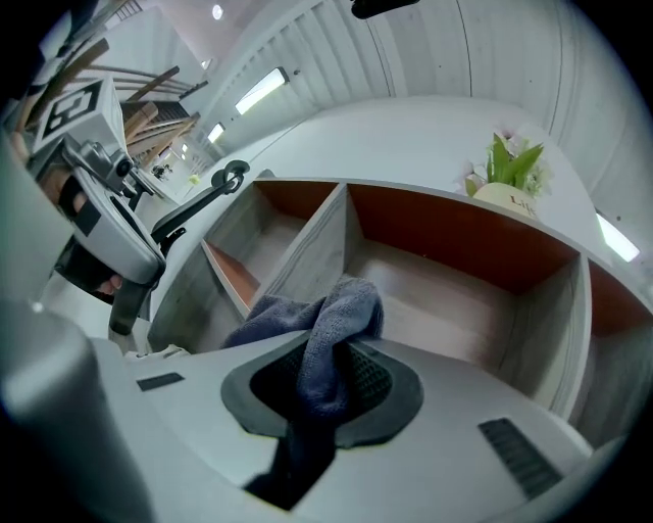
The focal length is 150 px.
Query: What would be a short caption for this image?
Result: Gripper holding a cloth by open shelves
Query: How much farther than the cloth at 329,325 is pixel 212,241 from the camera? Tell me briefly.
Result: 26.4 cm farther.
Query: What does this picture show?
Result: A fisheye view of a gripper holding a dark blue-grey cloth in front of open shelf compartments, with a potted plant on top and another handheld device at the left.
